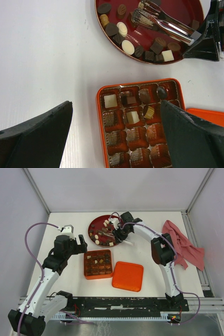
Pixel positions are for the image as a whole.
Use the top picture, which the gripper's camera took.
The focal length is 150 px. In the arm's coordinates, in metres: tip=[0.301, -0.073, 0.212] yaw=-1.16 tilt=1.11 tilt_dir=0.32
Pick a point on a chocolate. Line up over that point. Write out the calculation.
Chocolate: at (128, 47)
Where the gripper would land: (101, 110)
Offset right in the image ≈ 0.061 m
Offset up in the image ≈ 0.150 m
Image right, in the arm's axes = (cos(yaw), sin(yaw)) = (cos(-1.16), sin(-1.16)) = (0.399, -0.917)
Image up, in the arm's axes = (-sin(yaw), cos(yaw)) = (0.917, 0.399)
Move = offset right · image right + offset up · image up = 0.061 · (0.399, -0.917) + 0.150 · (0.917, 0.399) = (0.162, 0.004) m
Target = tip + move = (0.301, -0.073) + (0.162, 0.004) = (0.463, -0.069) m
Distance to move = √(0.162² + 0.004²) = 0.162 m
Lined up already (within 0.02 m)? 0.162 ≥ 0.02, so no
